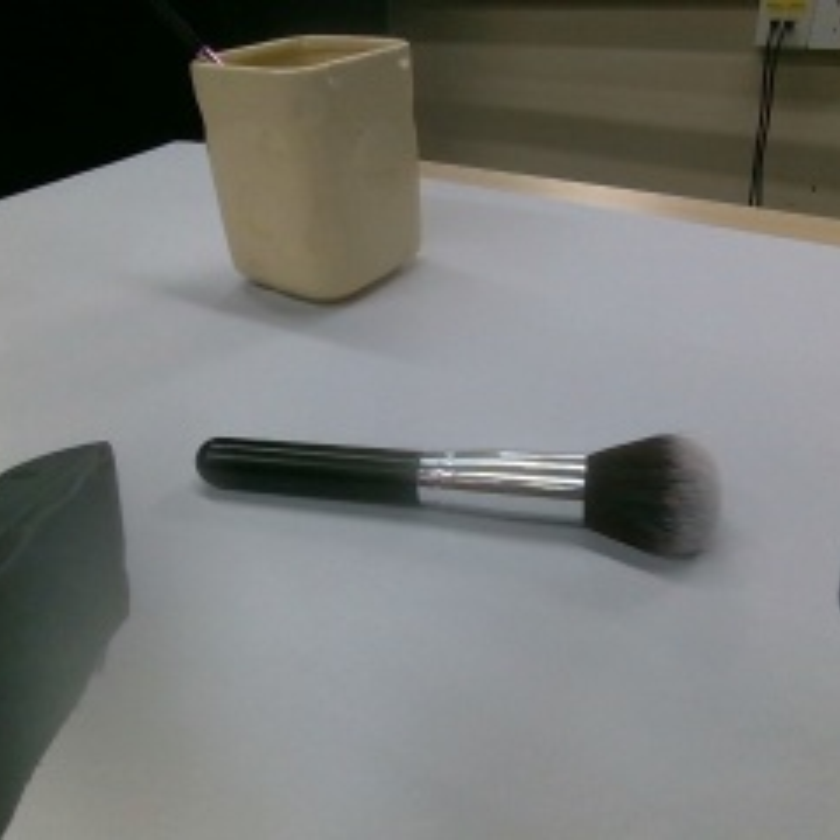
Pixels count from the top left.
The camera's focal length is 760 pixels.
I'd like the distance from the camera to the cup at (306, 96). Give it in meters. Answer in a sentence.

The cup at (306, 96) sits 0.314 metres from the camera.

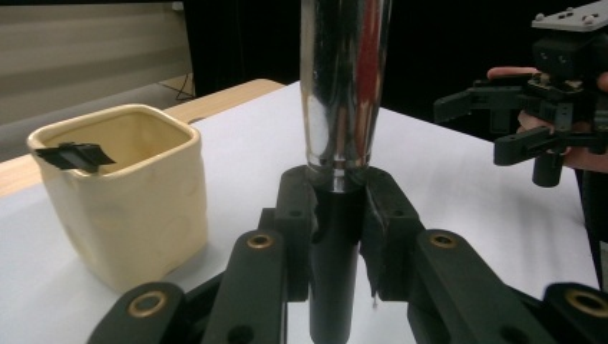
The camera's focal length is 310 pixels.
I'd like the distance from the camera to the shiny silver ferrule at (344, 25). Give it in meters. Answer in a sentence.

The shiny silver ferrule at (344, 25) sits 0.068 metres from the camera.

